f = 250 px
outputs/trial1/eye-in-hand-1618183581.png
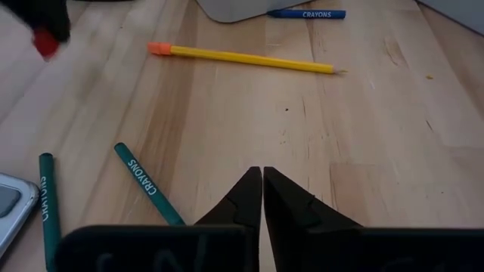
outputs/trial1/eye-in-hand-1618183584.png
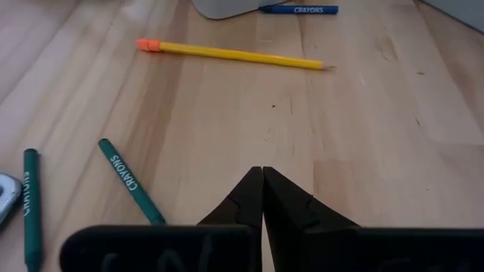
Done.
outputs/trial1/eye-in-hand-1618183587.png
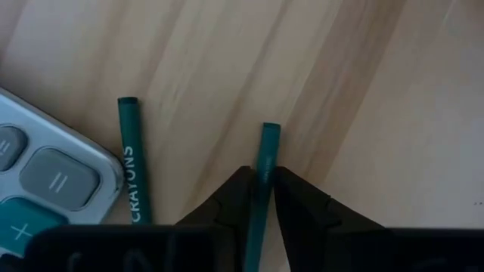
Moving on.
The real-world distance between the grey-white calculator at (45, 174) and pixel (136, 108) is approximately 0.035 meters.
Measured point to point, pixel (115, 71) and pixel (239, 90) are 0.047 meters apart.
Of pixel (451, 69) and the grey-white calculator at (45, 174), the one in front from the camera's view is the grey-white calculator at (45, 174).
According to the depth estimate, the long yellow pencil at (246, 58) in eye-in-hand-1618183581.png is 0.230 meters from the camera.
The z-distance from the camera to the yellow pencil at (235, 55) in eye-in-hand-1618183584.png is 0.229 meters.
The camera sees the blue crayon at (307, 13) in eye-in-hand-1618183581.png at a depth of 0.273 meters.
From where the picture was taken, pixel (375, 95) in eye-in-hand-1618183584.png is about 0.210 meters away.
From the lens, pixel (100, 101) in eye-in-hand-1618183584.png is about 0.205 meters away.
